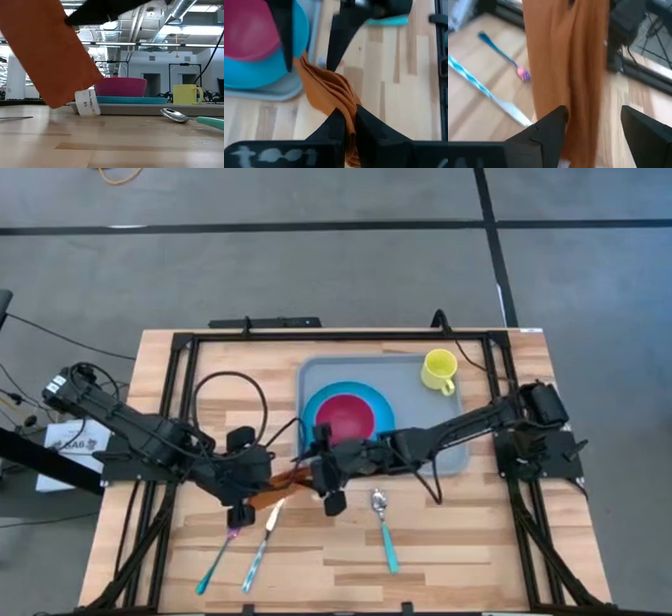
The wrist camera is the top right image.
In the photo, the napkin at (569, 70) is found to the left of the gripper.
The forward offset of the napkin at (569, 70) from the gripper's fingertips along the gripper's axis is 1 cm.
